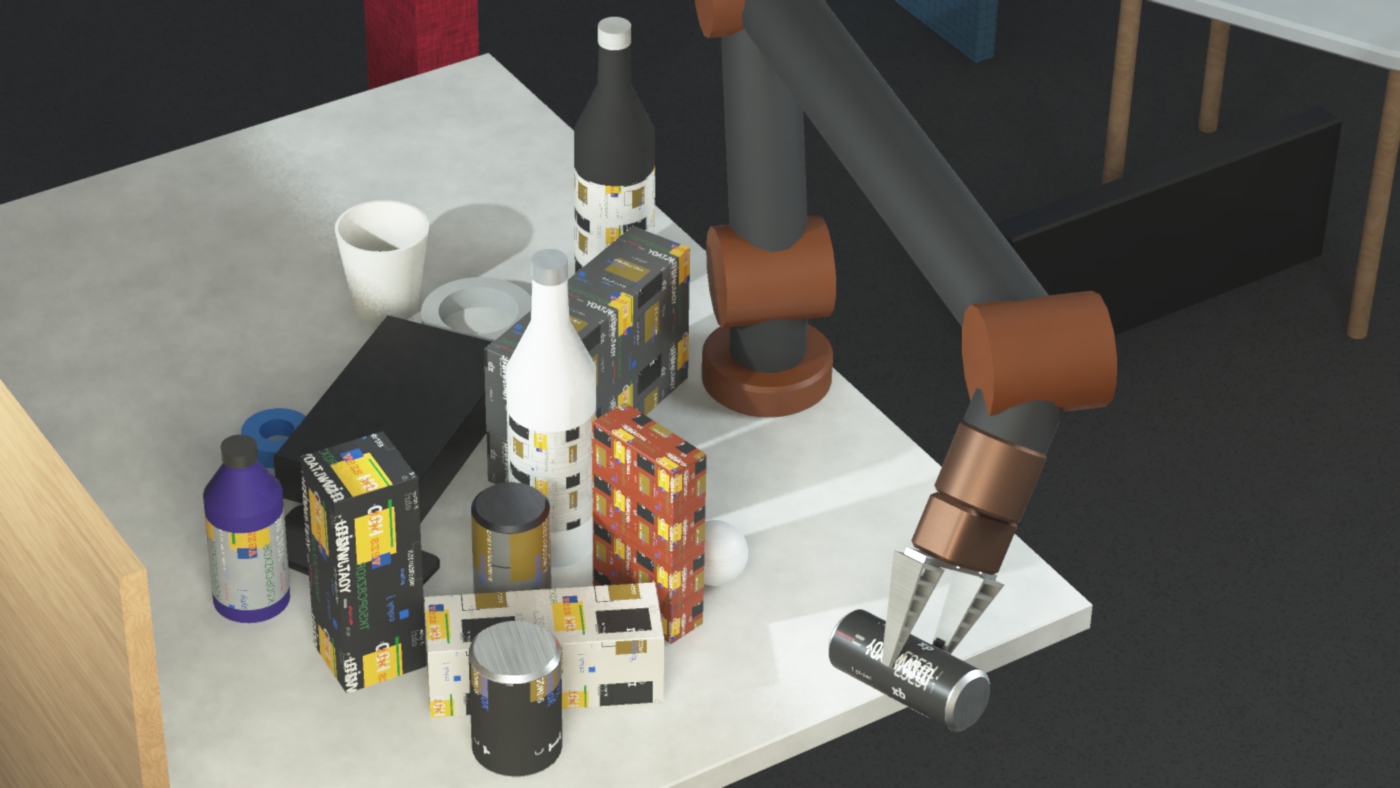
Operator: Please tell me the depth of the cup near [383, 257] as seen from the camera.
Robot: Along the camera's viewing axis, the cup near [383, 257] is 10.4 ft out.
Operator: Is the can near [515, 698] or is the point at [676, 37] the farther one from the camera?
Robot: Given the can near [515, 698] and the point at [676, 37], the farther one from the lens is the point at [676, 37].
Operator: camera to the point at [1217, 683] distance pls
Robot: Measured from the camera, the point at [1217, 683] is 13.4 ft away.
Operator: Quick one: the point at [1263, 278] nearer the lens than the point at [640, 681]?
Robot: no
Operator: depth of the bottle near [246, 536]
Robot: In camera coordinates, the bottle near [246, 536] has a depth of 9.2 ft.
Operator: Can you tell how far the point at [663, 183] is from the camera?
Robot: In camera coordinates, the point at [663, 183] has a depth of 16.2 ft.
